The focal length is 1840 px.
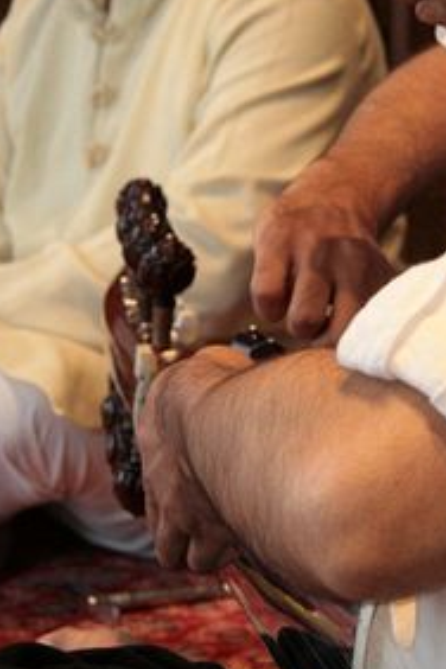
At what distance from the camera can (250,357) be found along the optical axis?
1634mm

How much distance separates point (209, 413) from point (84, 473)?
1.74 meters

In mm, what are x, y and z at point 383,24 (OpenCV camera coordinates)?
(371, -716, 4209)

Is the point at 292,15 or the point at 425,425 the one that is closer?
the point at 425,425

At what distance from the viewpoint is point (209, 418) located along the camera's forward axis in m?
1.34

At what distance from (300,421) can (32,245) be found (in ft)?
7.68

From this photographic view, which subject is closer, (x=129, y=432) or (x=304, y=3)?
(x=129, y=432)

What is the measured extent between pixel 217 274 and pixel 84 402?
0.97 ft

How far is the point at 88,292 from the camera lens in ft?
9.98

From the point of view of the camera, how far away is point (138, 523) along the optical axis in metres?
3.20

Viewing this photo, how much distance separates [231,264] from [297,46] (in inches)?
16.2

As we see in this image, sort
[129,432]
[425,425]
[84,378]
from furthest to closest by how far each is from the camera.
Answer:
[84,378]
[129,432]
[425,425]

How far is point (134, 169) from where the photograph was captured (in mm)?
3304

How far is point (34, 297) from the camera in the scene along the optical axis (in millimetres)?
3068

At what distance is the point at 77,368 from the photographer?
9.80 feet

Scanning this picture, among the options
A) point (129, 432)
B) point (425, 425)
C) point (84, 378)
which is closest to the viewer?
point (425, 425)

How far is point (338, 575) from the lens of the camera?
1132mm

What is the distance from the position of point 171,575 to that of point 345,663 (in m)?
1.77

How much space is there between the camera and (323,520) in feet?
3.69

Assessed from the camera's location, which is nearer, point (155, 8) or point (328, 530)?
point (328, 530)

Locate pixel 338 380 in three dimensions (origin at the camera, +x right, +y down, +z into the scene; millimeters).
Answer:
(74, 30, 1189)

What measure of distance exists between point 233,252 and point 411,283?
182 cm

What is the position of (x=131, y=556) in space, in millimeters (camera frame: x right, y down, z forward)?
(-159, 386, 3249)
